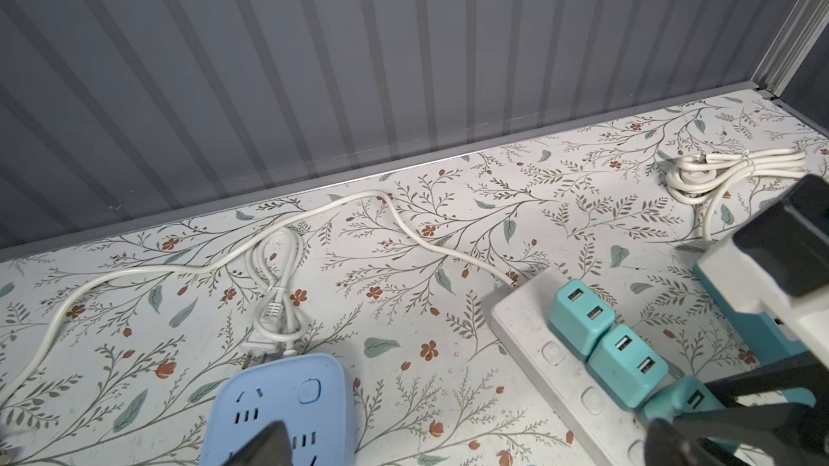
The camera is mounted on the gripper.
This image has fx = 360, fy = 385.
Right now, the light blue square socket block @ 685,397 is 7.2 inches from the gripper tips.
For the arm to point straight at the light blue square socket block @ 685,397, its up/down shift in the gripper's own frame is 3.5 inches down.
